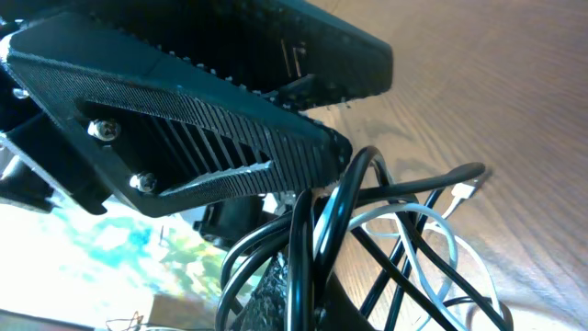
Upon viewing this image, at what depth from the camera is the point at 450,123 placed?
0.32m

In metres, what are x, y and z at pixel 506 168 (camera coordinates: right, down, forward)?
(0.184, 0.004, 0.252)

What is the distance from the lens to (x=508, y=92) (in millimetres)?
276

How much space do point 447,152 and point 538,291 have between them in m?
0.15

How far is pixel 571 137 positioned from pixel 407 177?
148 mm

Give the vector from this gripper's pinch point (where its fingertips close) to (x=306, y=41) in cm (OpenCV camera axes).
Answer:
(0.5, -7.4, 0.2)

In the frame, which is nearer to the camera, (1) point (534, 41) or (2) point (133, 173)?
(2) point (133, 173)

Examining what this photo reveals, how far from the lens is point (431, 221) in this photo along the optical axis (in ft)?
0.97

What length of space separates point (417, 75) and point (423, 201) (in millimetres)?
181

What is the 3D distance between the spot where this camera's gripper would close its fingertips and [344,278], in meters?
0.30

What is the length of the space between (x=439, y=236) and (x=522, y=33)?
0.21 meters

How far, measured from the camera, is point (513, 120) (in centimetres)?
26.2

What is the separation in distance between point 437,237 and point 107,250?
4.451ft

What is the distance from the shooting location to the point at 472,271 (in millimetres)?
244

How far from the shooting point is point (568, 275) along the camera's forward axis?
0.19m

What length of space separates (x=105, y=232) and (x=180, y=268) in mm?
350

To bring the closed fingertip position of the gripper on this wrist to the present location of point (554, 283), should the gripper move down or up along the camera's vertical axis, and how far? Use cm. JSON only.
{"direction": "down", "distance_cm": 4.5}

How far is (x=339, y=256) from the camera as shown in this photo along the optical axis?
1.295 feet

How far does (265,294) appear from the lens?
0.07 m

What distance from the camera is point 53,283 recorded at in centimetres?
119.8

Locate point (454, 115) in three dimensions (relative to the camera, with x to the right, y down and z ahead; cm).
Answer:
(17.6, -5.3, 32.0)

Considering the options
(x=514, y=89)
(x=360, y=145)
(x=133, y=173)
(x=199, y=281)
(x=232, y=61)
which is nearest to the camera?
(x=133, y=173)

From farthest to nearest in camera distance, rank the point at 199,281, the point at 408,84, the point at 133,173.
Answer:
the point at 199,281
the point at 408,84
the point at 133,173

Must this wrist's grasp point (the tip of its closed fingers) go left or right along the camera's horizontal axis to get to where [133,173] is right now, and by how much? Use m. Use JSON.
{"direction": "left", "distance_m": 0.049}

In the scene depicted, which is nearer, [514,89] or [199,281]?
[514,89]

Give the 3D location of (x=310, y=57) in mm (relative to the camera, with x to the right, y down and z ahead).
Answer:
(6, -36, 99)

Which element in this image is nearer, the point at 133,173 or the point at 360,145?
the point at 133,173
